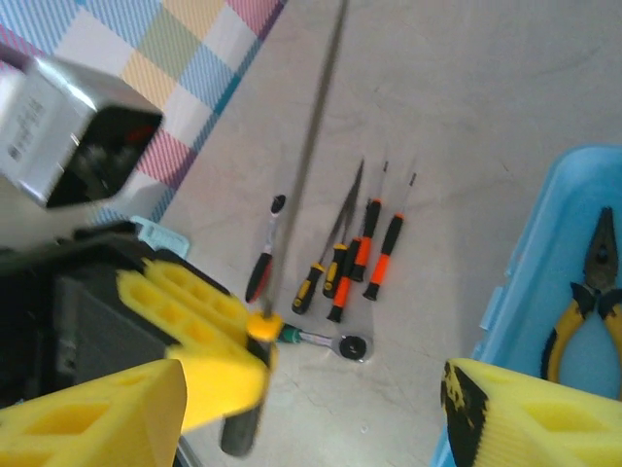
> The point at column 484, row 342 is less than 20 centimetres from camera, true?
Nope
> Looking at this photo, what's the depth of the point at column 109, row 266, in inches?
5.9 inches
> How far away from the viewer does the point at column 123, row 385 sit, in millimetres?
76 millimetres
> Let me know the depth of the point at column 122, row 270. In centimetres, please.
14.8 centimetres
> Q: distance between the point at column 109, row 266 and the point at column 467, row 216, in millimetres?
325 millimetres
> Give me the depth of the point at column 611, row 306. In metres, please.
0.272 metres
